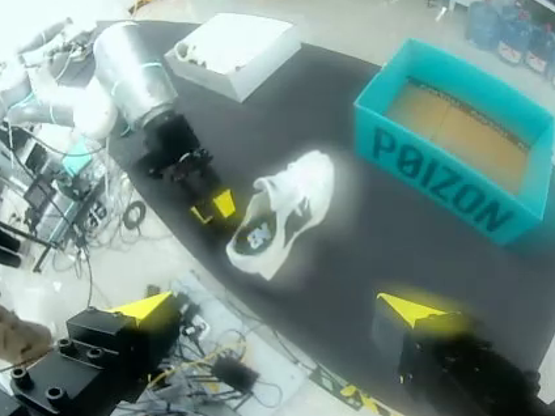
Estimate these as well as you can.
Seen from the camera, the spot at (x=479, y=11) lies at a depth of 126.7 cm.
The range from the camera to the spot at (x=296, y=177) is 51.5 cm.
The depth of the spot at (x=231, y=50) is 72.5 cm.
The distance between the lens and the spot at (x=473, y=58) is 151.2 cm.
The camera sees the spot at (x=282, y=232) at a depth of 49.0 cm.
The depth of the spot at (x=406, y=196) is 53.3 cm.
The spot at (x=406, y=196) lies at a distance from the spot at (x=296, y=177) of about 23.7 cm.
